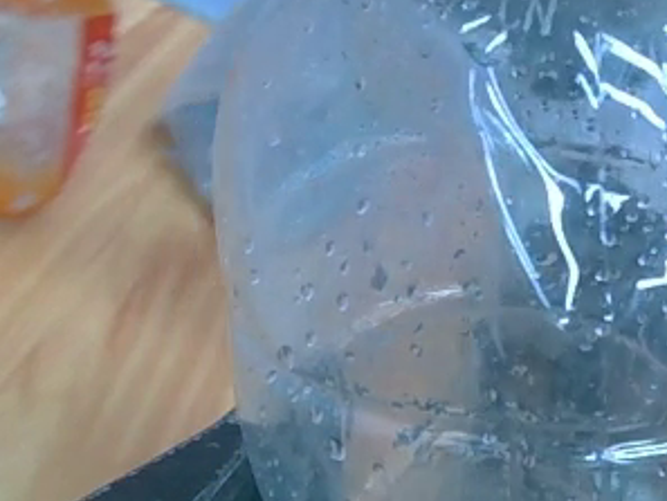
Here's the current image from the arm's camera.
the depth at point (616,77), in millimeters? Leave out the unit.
72
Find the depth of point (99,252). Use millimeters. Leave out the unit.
505
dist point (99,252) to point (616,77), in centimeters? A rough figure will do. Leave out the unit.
45
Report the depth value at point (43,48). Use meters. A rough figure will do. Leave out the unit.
0.44
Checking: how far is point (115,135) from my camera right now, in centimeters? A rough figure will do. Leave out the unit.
58
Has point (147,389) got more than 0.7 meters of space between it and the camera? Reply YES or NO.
NO
